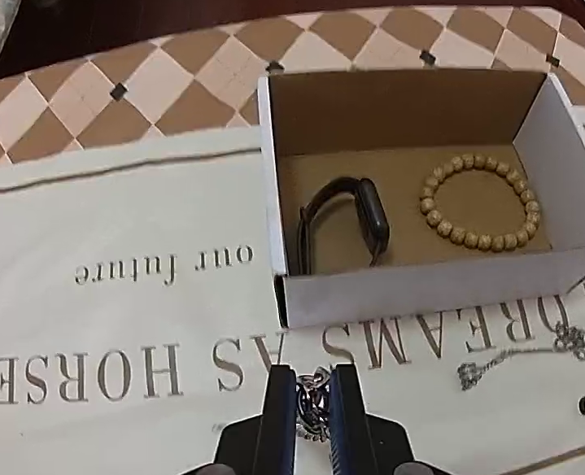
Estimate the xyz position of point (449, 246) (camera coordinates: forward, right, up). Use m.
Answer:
(0.291, 0.095, -0.005)

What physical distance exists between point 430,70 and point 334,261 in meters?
0.124

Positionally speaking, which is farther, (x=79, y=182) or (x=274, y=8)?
(x=274, y=8)

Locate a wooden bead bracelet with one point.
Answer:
(479, 201)

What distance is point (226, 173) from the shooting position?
0.319 meters

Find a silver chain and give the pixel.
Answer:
(312,411)

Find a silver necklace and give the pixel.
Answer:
[573, 343]

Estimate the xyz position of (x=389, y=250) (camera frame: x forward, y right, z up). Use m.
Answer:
(0.290, 0.057, -0.008)

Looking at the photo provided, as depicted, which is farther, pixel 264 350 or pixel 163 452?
pixel 264 350

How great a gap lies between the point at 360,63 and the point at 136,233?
21.0cm

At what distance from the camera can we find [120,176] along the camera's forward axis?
319 mm

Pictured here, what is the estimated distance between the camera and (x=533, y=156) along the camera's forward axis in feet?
0.987

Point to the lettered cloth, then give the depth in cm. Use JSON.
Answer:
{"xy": [141, 281], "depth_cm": 28.4}

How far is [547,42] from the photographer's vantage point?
0.388 m

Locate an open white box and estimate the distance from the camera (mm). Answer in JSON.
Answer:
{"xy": [434, 293], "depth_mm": 242}

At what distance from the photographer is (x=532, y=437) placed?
0.775 ft

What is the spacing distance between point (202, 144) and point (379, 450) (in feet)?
0.912

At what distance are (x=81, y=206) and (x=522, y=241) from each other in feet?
0.929

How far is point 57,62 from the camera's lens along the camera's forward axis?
3.378ft

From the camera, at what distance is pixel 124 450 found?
23.8 centimetres

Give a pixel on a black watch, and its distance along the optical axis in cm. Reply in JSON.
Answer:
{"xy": [345, 224], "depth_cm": 30.0}

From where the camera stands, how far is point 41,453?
235 millimetres
